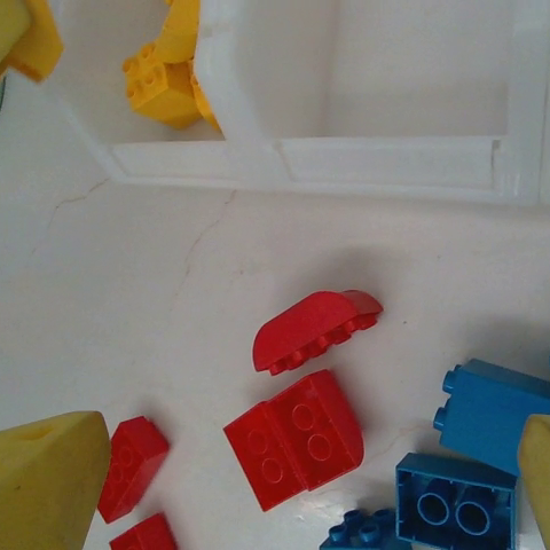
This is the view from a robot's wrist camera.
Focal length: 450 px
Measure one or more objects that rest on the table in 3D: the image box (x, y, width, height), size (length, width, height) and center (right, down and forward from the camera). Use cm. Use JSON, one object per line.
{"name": "red toy brick", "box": [253, 290, 130, 86], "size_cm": [6.4, 2.4, 3.2], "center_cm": [2.2, 2.6, 22.2]}
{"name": "red toy brick", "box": [225, 370, 138, 141], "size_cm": [6.8, 4.7, 2.5], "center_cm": [1.3, 8.4, 23.1]}

